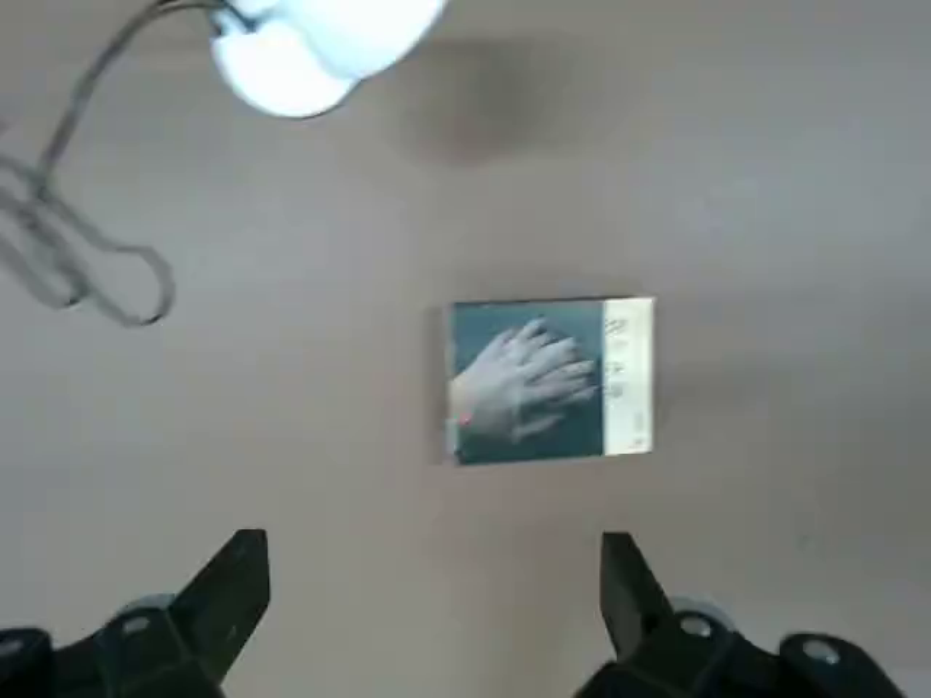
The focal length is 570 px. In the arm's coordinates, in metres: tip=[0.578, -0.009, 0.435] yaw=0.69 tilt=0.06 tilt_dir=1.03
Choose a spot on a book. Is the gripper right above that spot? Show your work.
Book: pixel (550, 380)
Going straight down, the gripper lands at: (443, 360)
Offset right in the image ≈ 0.109 m
Offset up in the image ≈ -0.019 m
Image right, in the arm's axes = (cos(yaw), sin(yaw)) = (cos(0.69), sin(0.69)) = (0.771, 0.637)
Image up, in the arm's axes = (-sin(yaw), cos(yaw)) = (-0.637, 0.771)
Move = offset right × image right + offset up × image up = 0.109 × (0.771, 0.637) + (-0.019) × (-0.637, 0.771) = (0.096, 0.055) m
Goal = tip + move = (0.578, -0.009) + (0.096, 0.055) = (0.674, 0.046) m
Distance to move = √(0.096² + 0.055²) = 0.111 m
Lined up (within 0.02 m)? 0.111 ≥ 0.02, so no
